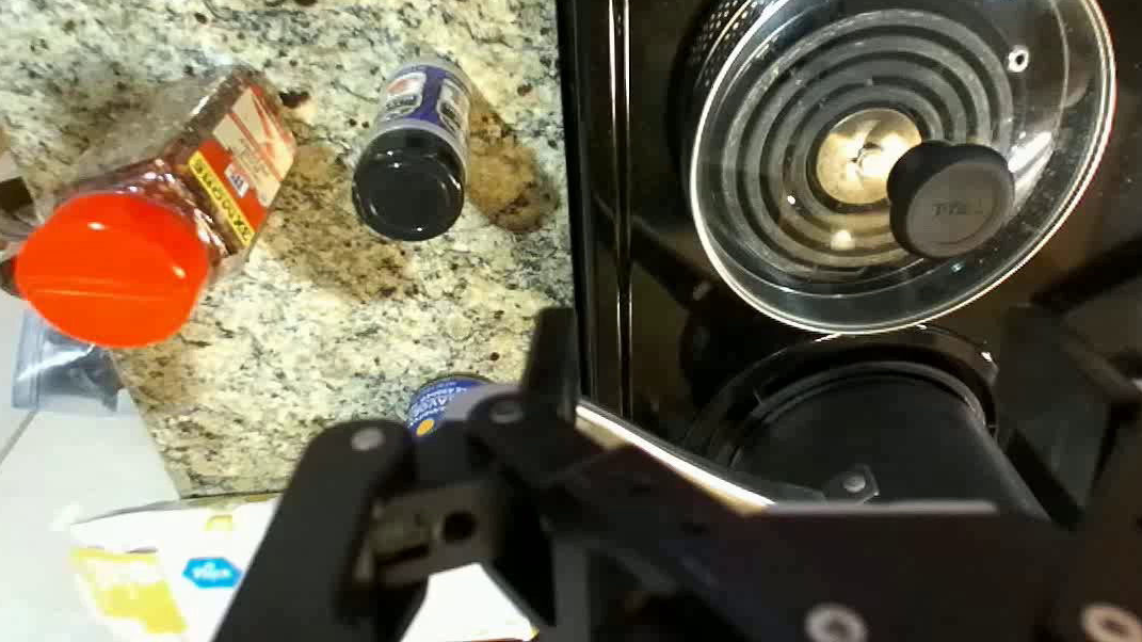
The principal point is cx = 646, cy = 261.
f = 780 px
Find the black knob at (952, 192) in the camera frame (x right, y up, z backward) and report its coordinates in centimeters. (12.3, 2.7, -31.6)
Camera-frame coordinates of the lid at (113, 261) (x right, y up, z backward), in centimeters? (-18.7, -0.1, -27.5)
